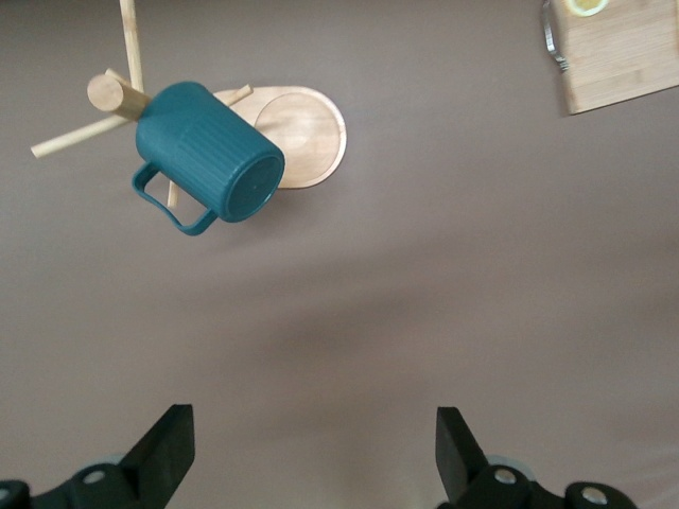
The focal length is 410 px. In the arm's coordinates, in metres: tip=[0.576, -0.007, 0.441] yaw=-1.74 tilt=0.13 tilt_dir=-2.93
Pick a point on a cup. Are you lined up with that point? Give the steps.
Cup: pixel (212, 163)
Spot straight below the gripper: (321, 240)
Gap right in the picture: about -0.078 m
Gap up in the picture: about 0.104 m
Picture right, in the arm's axes = (cos(yaw), sin(yaw)) = (cos(-1.74), sin(-1.74)) = (-0.168, -0.986)
Picture up, in the arm's axes = (-sin(yaw), cos(yaw)) = (0.986, -0.168)
Move = gap right * picture right + gap up * picture up = -0.078 * (-0.168, -0.986) + 0.104 * (0.986, -0.168) = (0.116, 0.059) m
Goal = tip + move = (0.576, -0.007) + (0.116, 0.059) = (0.692, 0.052) m
Distance to move = sqrt(0.116^2 + 0.059^2) = 0.130 m
Lined up (within 0.02 m)? 0.130 >= 0.02, so no
